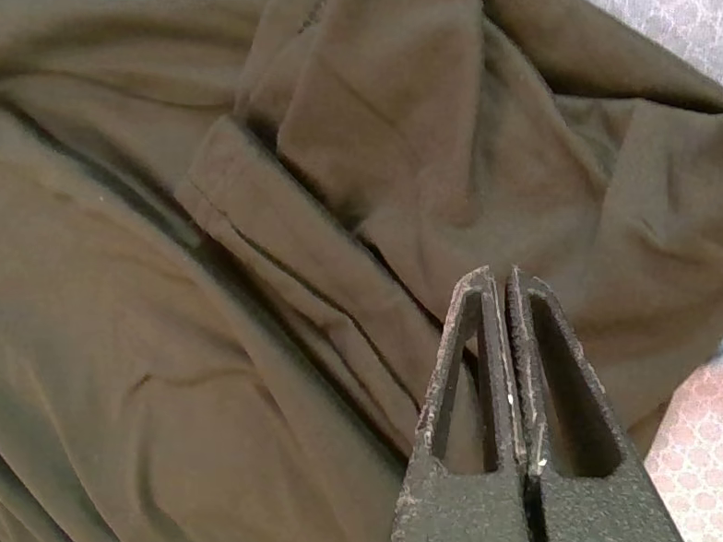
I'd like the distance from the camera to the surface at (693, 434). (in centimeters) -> 17.4
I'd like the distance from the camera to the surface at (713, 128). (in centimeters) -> 13.6
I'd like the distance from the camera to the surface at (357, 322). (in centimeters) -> 20.6
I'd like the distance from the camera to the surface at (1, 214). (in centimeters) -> 30.4
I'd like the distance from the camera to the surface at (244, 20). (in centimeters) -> 21.6
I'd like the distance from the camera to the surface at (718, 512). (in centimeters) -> 17.4
